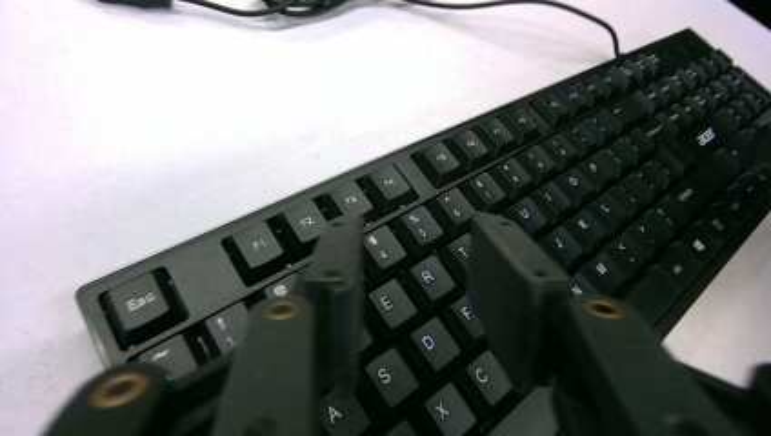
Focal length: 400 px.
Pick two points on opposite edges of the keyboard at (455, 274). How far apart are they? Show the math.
Real span ≈ 10.7 cm
Edges: (402, 150), (514, 410)
Span in the image = sqrt((514 - 402)^2 + (410 - 150)^2) = 283 px
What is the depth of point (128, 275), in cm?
11.8
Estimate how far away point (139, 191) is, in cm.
15.1
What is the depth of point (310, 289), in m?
0.072
